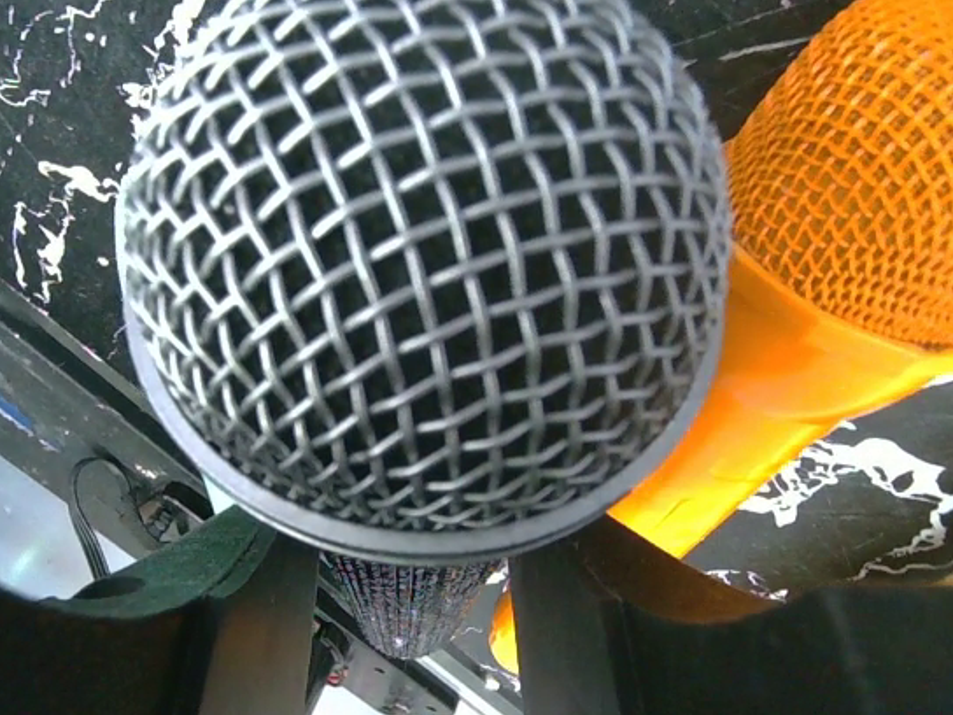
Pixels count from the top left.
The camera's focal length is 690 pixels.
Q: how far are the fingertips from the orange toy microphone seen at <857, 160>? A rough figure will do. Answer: Looks like 10 centimetres.
